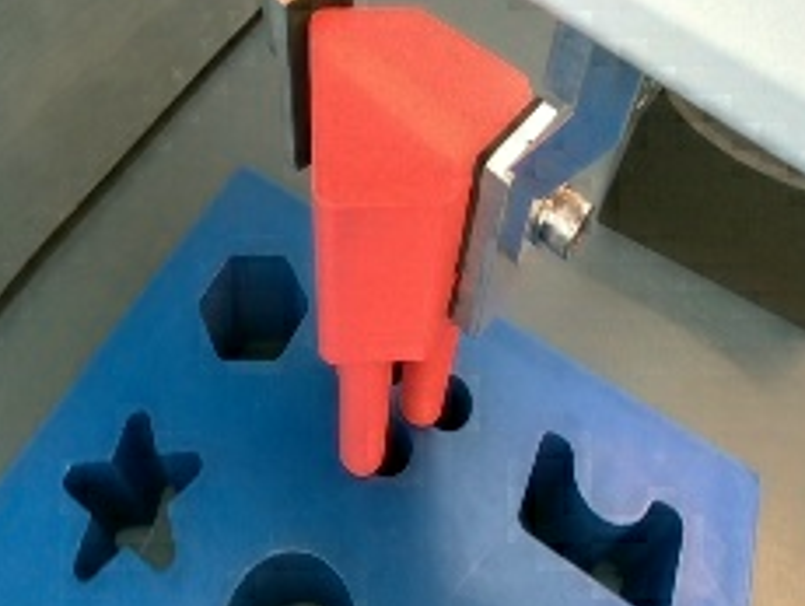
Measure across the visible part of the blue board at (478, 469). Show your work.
Real size ≈ 25.2 cm
Edge pixels: (15, 469), (743, 469)
Size in pixels = 743 − 15 = 728 px
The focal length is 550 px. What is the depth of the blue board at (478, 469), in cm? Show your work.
Depth = focal length × real size / size in pixels = 550 × 25.2 / 728 = 19.0 cm
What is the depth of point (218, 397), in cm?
19.8
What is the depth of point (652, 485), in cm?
18.8
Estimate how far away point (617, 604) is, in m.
0.171
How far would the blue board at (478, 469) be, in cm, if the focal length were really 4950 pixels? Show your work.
Depth = focal length × real size / size in pixels = 4950 × 25.2 / 728 = 171.3 cm
